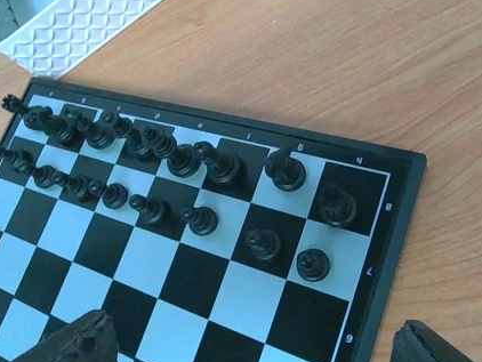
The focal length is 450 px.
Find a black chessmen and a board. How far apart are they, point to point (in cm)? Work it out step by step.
Black chessmen: pixel (287, 170), depth ~ 21.6 cm
Board: pixel (243, 359), depth ~ 21.1 cm
Gap across the image ~ 9.2 cm
Depth gap = 21.6 - 21.1 = 0.5 cm
Distance = sqrt(gap across the image**2 + depth gap**2) = sqrt(9.2**2 + 0.5**2) = 9.2 cm
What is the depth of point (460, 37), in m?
0.244
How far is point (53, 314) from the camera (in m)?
0.254
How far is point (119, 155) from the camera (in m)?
0.275
